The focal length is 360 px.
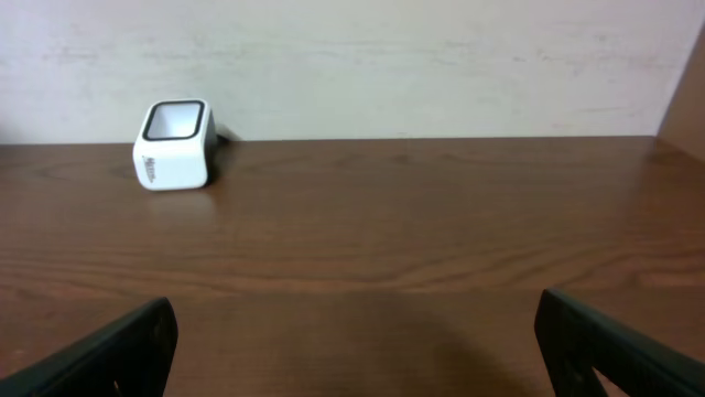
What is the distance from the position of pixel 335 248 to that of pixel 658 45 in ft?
1.943

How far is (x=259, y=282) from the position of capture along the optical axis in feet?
1.081

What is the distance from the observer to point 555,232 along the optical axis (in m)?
0.388

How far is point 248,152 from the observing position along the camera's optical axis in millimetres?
571

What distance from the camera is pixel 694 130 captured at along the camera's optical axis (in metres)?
0.550

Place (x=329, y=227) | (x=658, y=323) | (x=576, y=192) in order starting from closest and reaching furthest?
(x=658, y=323), (x=329, y=227), (x=576, y=192)

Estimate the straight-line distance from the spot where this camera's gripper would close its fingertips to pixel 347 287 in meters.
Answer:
0.233

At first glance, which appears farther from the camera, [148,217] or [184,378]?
[148,217]

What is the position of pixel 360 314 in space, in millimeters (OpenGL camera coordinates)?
(10, -98, -296)

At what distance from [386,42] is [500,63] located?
0.183 meters

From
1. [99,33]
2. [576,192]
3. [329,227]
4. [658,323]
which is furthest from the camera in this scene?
[99,33]

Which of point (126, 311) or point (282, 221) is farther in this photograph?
point (282, 221)

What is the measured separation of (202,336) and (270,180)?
253 mm

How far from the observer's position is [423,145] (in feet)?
1.930

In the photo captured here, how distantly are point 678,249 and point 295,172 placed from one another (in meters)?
0.448

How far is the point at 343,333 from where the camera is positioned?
282mm

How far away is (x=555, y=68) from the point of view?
560 mm

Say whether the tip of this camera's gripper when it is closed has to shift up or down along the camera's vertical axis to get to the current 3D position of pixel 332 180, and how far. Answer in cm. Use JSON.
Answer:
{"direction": "up", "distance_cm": 5.8}

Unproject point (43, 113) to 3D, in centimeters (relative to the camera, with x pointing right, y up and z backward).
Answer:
(-50.4, 13.8, -58.4)

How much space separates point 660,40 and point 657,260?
15.66 inches

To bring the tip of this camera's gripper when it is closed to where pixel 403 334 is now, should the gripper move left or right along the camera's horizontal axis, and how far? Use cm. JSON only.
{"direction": "right", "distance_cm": 4.3}

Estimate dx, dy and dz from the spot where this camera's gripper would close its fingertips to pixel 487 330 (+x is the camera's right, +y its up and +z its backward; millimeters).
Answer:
(110, -71, -187)

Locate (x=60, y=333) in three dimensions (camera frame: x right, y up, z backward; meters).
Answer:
(-0.233, -0.110, -0.286)

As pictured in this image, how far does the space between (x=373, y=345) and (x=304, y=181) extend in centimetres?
27.0

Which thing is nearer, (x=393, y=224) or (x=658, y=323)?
(x=658, y=323)

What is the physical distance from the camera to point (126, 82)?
561 millimetres

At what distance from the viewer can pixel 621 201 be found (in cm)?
43.9
